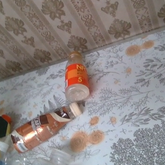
Distance from the claw tips to the coppery brown-labelled bottle @ <40, 130> is estimated at 333mm.
In the pointing direction, the distance still to close between the jaws and the orange-labelled bottle @ <76, 76> is 324mm.
In this image, the orange-labelled bottle @ <76, 76> sits on the gripper's left.
